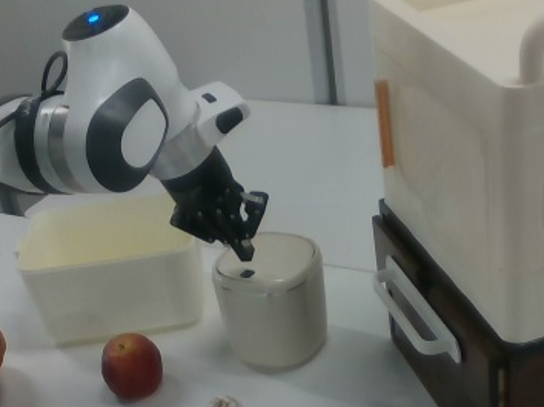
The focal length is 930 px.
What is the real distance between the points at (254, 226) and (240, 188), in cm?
5.0
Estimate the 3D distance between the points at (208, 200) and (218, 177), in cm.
2.8
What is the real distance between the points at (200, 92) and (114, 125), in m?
0.178
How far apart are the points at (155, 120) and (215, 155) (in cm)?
12.9
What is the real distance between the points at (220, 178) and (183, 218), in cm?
10.1
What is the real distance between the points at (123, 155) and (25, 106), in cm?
12.1
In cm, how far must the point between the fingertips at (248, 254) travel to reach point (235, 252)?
2.2
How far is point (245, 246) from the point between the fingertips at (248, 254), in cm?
2.5
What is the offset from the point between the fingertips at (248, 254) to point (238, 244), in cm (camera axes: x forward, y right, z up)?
-3.1, -0.9, 0.9
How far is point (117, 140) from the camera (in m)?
0.858
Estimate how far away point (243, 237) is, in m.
1.113
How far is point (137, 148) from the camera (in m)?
0.879
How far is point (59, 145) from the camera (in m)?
0.865
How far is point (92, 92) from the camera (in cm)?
86.3
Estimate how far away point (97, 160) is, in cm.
85.8
